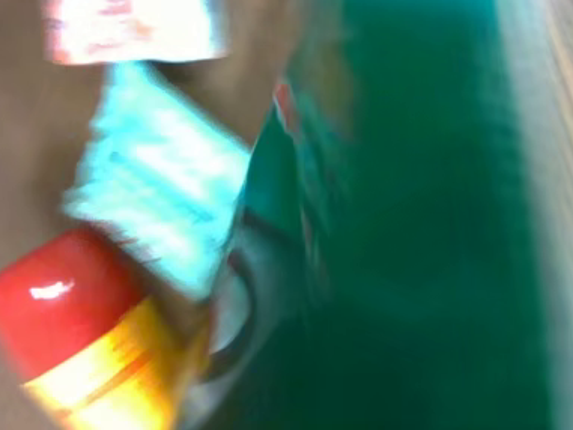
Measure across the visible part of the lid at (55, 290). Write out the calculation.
Real span ≈ 4.9 cm
Opposite edges: (30, 252), (89, 343)
Span in the image = √((89 − 30)² + (343 − 252)²) = 108 px
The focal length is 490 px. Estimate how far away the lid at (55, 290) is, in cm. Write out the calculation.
Depth = focal length × real span ÷ span in the image = 490 × 4.9 ÷ 108 = 22.2 cm
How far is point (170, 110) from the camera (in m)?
0.22
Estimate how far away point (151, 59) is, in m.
0.22
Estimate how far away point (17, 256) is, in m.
0.29
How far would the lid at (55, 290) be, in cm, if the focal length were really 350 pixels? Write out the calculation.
Depth = focal length × real span ÷ span in the image = 350 × 4.9 ÷ 108 = 15.9 cm
